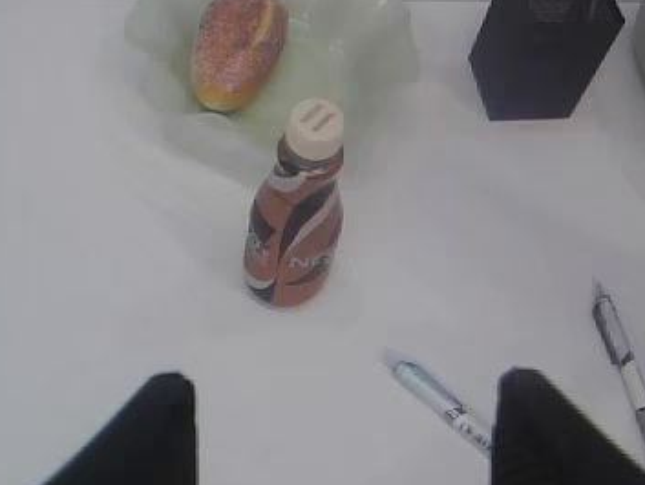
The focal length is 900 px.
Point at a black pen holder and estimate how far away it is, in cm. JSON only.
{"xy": [550, 28], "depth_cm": 64.1}
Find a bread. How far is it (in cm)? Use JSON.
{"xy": [242, 35], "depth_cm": 65.4}
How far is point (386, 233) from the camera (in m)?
0.644
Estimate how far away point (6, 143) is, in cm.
63.9
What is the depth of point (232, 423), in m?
0.547
